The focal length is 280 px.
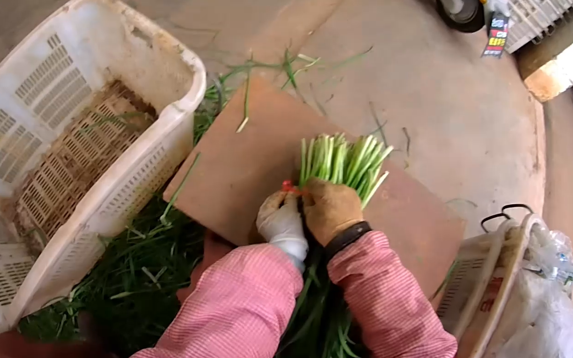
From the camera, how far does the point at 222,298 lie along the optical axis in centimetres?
28.4

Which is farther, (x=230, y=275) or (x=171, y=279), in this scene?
(x=171, y=279)

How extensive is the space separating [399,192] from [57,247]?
0.627 m

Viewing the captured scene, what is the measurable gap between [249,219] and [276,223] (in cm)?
10.2

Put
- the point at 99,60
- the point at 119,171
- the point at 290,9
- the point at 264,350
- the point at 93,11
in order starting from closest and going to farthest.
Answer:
1. the point at 264,350
2. the point at 119,171
3. the point at 93,11
4. the point at 99,60
5. the point at 290,9

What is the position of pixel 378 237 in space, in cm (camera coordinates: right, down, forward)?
(11.0, 6.8, 31.6)

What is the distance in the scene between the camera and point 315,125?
21.58 inches

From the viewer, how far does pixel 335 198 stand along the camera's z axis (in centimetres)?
33.5

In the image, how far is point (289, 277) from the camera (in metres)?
0.324

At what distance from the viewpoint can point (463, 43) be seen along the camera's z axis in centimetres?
132.9

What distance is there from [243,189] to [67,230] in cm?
30.6

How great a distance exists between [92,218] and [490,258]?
2.753 feet

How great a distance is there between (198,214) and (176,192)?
5.5 centimetres

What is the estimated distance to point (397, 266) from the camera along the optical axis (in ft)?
0.975

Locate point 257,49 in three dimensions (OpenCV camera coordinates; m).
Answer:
(-0.096, -0.457, 0.918)

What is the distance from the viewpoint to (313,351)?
0.362m

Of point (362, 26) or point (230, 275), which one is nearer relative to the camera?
point (230, 275)

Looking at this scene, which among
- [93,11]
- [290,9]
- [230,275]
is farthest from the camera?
[290,9]

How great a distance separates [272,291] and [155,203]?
1.626 ft

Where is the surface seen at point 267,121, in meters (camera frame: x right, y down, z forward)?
(-0.035, -0.107, 0.516)

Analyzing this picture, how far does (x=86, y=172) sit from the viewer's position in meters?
0.664

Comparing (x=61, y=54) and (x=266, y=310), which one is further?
(x=61, y=54)

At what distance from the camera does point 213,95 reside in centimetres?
80.9
